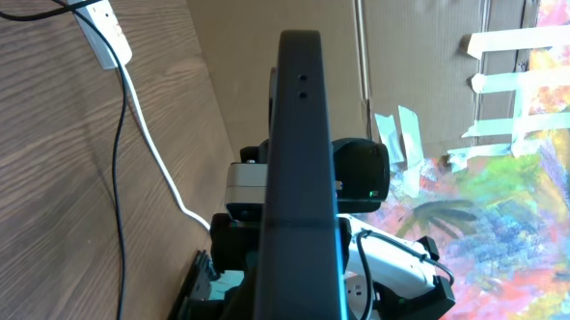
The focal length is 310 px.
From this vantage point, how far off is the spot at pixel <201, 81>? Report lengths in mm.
841
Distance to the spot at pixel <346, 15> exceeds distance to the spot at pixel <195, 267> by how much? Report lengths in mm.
215
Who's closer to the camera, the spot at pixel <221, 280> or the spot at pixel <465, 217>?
spot at pixel <221, 280>
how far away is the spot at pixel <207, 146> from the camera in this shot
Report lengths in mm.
823
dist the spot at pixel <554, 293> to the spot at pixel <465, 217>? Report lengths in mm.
549
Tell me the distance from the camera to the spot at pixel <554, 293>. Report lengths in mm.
1235
